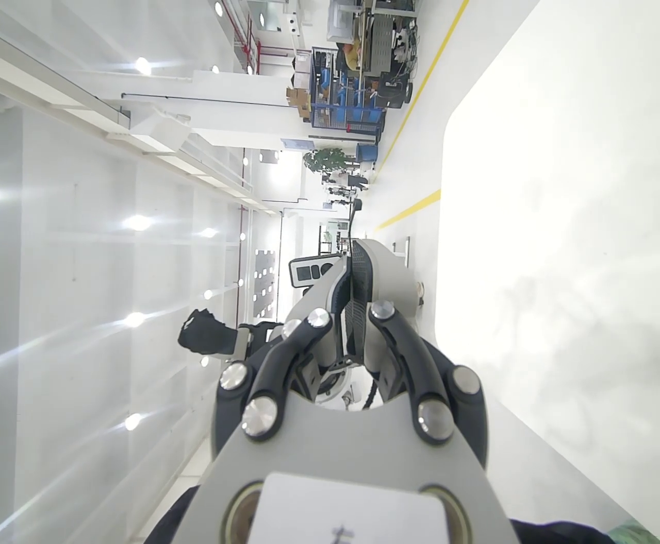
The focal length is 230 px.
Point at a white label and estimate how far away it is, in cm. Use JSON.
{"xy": [299, 509], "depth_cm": 4.2}
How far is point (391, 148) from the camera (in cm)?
413.1
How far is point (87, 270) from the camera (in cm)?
371.9
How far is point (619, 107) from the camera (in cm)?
22.1
